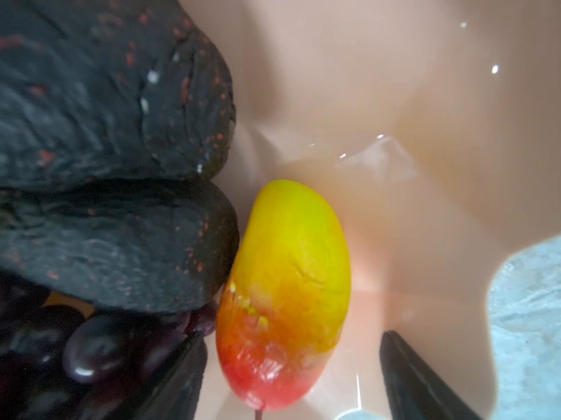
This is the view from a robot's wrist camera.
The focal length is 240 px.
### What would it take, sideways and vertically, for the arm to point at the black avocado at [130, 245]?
left 1.9 in, up 2.0 in

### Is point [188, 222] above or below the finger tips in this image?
above

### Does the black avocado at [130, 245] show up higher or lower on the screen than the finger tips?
higher

